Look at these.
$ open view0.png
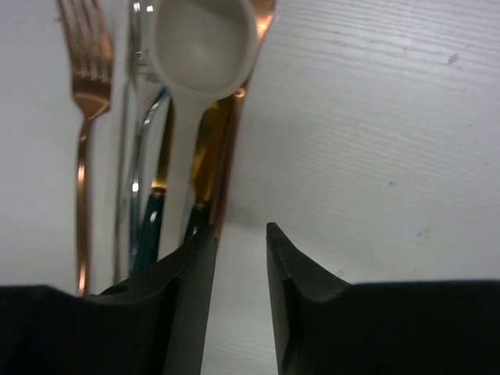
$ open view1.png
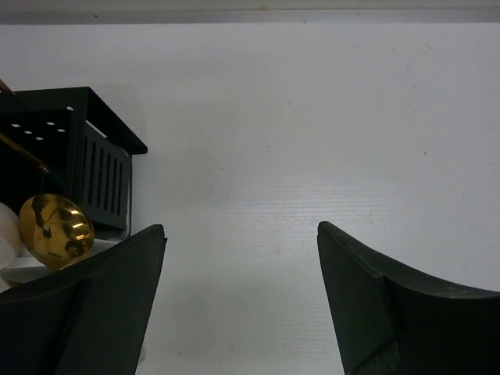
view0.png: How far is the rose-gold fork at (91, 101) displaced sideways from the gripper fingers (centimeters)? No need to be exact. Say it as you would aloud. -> Eight centimetres left.
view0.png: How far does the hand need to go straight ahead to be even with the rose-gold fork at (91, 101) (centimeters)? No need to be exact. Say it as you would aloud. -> Six centimetres.
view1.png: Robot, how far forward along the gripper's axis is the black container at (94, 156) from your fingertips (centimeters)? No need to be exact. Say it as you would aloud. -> Ten centimetres.
